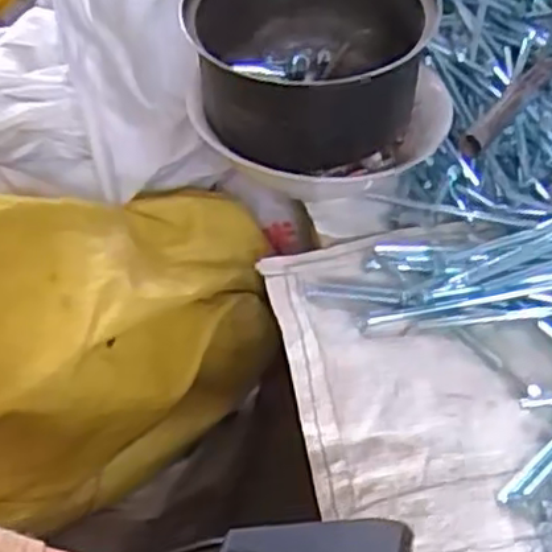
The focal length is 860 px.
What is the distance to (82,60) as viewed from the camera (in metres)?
0.62

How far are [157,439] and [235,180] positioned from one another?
0.809ft

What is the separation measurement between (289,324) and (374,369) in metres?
0.07

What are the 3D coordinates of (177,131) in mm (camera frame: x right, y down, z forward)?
(-82, -120, 708)

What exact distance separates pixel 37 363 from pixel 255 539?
9.71 inches

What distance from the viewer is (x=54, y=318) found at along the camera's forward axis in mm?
543

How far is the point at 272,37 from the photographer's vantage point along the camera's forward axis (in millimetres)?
718

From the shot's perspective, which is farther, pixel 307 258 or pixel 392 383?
pixel 307 258

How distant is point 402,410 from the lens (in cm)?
50.0

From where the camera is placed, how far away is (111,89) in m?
0.67

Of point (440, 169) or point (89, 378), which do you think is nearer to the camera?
point (89, 378)

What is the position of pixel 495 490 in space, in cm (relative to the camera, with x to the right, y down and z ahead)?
(12.1, 11.8, 47.5)

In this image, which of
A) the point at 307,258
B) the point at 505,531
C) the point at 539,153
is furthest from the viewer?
the point at 539,153

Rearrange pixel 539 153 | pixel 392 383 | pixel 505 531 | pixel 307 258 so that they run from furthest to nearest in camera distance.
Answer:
pixel 539 153 → pixel 307 258 → pixel 392 383 → pixel 505 531

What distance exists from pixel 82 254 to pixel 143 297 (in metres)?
0.05

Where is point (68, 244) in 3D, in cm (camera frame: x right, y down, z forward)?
(-13.8, -2.1, 56.5)

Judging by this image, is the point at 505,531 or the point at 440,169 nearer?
the point at 505,531

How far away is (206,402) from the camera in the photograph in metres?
0.66

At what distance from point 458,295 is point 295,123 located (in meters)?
0.15

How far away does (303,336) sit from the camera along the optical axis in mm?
539

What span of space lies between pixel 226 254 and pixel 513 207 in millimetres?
221

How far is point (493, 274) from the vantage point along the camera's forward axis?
559 mm

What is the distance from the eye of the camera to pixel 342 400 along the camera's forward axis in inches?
19.82
